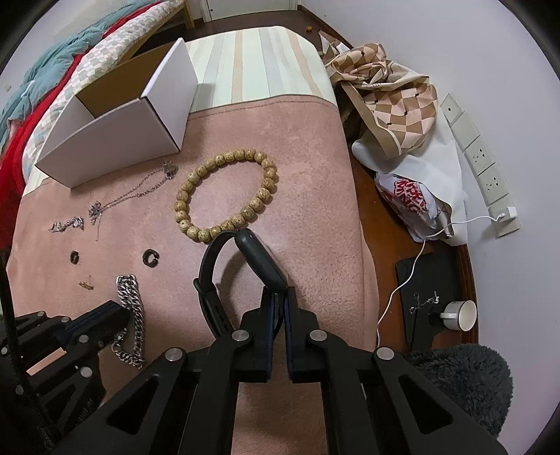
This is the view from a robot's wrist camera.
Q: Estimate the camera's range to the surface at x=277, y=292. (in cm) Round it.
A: 11
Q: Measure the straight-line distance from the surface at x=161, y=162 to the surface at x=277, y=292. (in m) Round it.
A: 0.16
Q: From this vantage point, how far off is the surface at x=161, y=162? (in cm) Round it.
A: 17
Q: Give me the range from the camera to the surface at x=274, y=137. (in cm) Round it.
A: 17
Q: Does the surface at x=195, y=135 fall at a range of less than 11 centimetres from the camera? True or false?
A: False
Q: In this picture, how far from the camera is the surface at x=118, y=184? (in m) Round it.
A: 0.17
